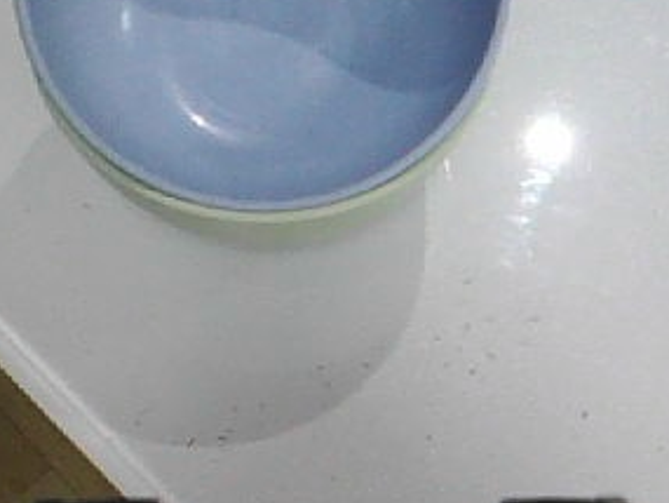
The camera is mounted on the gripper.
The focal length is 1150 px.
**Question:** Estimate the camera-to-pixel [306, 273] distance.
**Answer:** 36 cm

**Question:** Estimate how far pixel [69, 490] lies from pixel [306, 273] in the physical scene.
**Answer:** 77 cm

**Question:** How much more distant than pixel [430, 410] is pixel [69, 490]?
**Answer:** 72 cm

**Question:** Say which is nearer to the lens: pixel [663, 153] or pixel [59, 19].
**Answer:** pixel [59, 19]

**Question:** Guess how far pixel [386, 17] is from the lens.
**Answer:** 36 cm

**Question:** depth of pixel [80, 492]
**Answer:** 106 cm

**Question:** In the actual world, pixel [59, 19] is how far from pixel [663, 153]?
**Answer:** 20 cm

